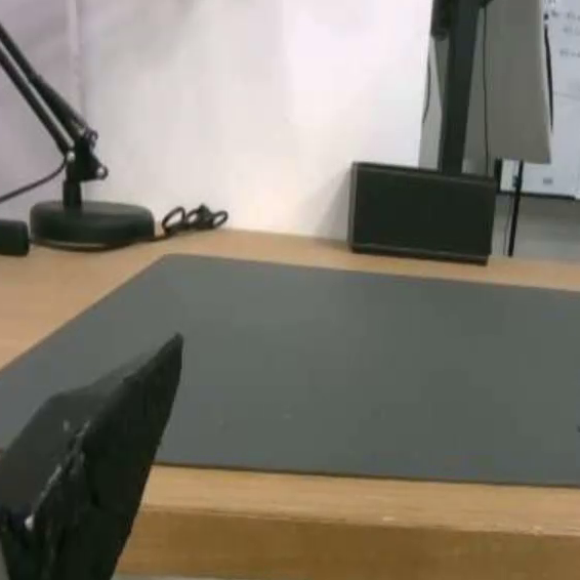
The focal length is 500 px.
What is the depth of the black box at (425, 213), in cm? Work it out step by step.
True span ≈ 21.2 cm
Edge pixels: (350, 206), (493, 220)
Apparent span = sqrt((493 - 350)^2 + (220 - 206)^2) = 144 px
Distance from the camera = focal length * true span / apparent span = 500 * 21.2 / 144 = 73.6 cm
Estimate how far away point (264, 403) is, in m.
0.299
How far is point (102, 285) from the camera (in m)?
0.490
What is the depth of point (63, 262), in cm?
56.0
